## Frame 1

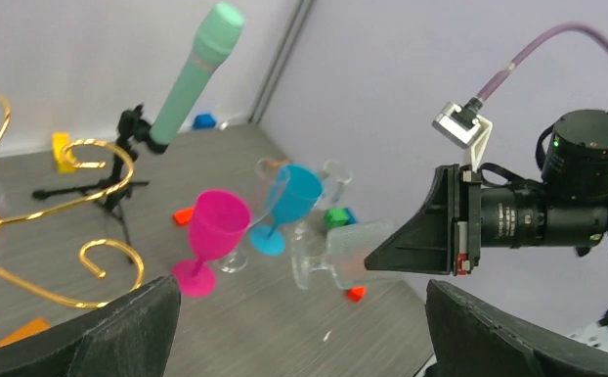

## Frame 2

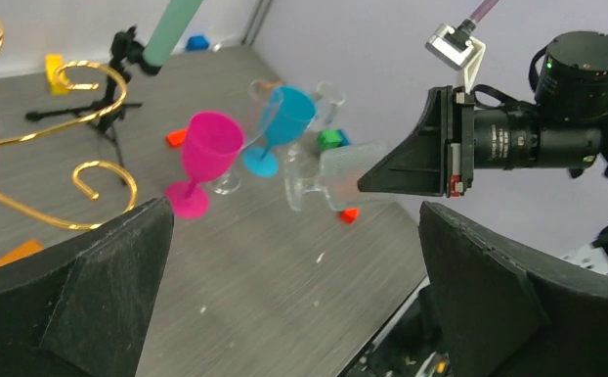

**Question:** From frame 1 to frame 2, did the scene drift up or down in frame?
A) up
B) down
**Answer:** A

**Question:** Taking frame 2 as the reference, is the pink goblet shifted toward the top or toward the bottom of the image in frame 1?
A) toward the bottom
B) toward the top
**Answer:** A

